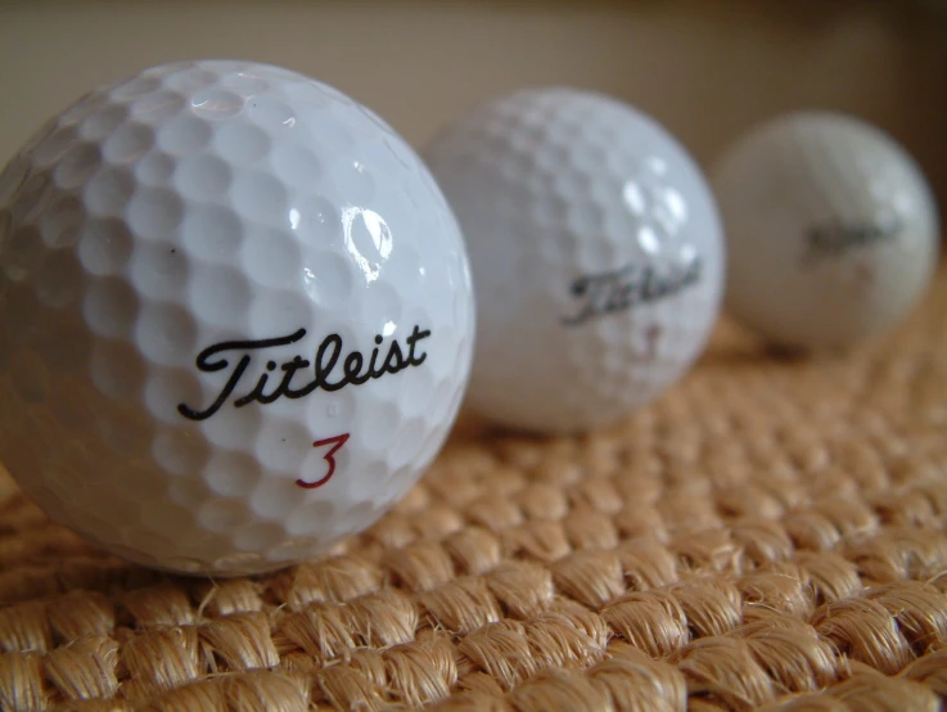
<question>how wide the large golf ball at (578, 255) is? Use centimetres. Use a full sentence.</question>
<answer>Side to side, the width of the large golf ball at (578, 255) is about 4.5cm.</answer>
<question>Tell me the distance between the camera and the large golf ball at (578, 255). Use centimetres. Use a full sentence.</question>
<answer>Looking through the camera, the large golf ball at (578, 255) is about 14.8cm away.</answer>
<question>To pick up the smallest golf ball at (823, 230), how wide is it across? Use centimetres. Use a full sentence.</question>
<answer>To fit around the smallest golf ball at (823, 230), the fingers should spread 3.9cm.</answer>
